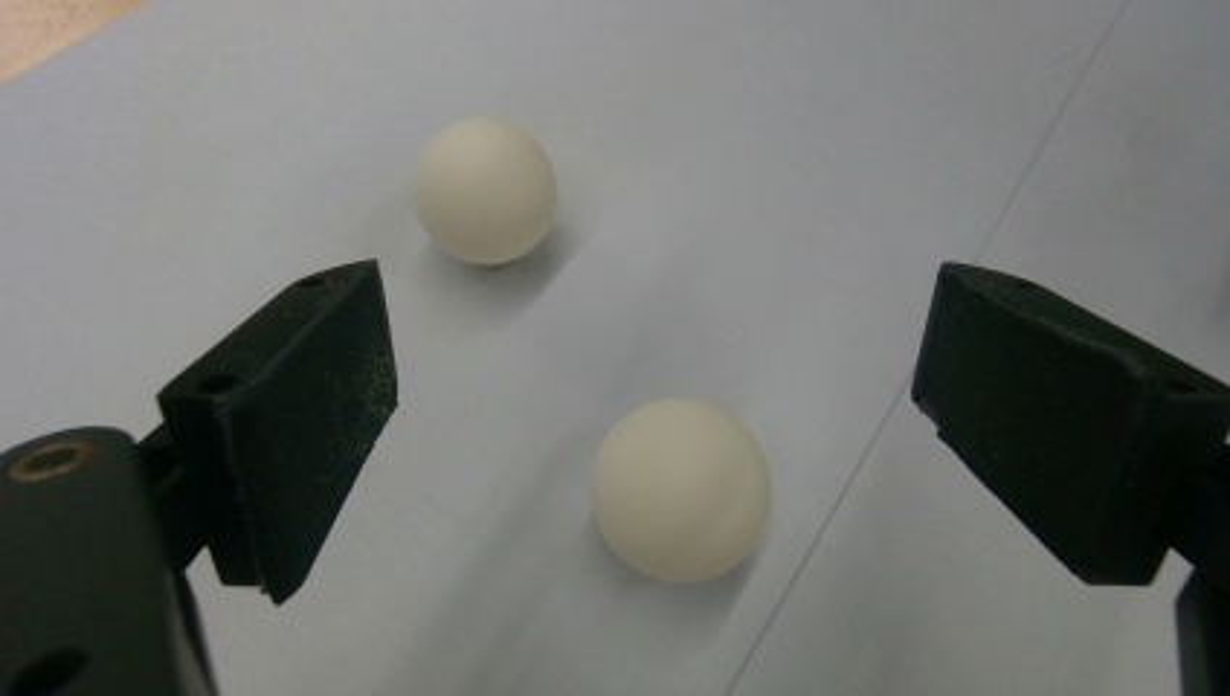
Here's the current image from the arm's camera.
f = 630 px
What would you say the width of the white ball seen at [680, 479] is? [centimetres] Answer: Around 3.7 cm.
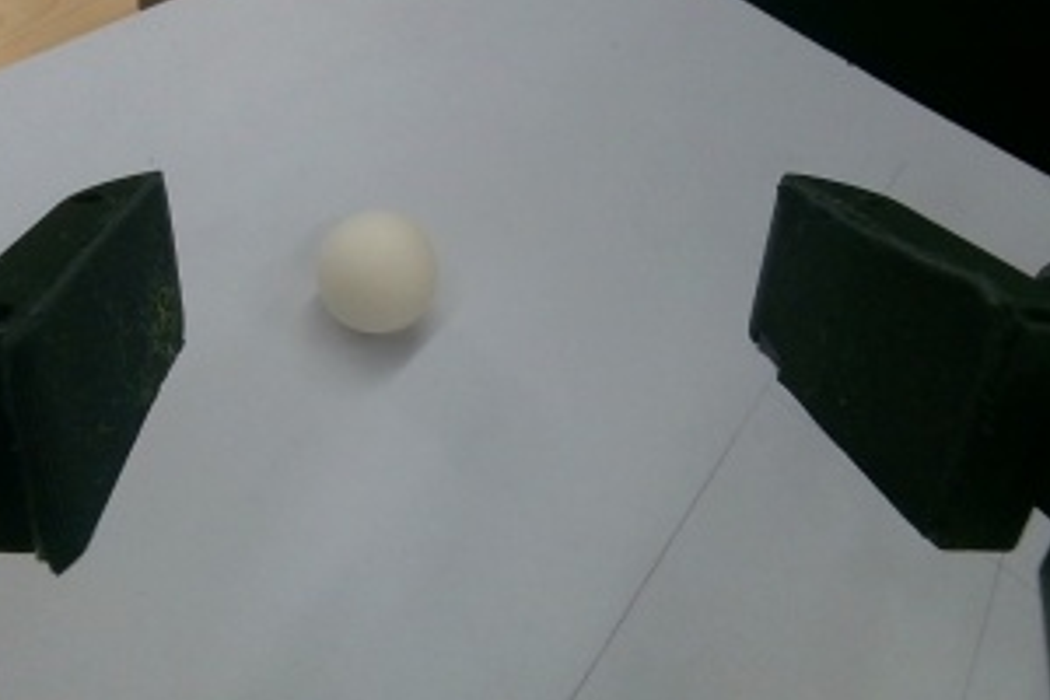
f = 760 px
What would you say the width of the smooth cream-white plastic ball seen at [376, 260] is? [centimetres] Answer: Around 3.7 cm.
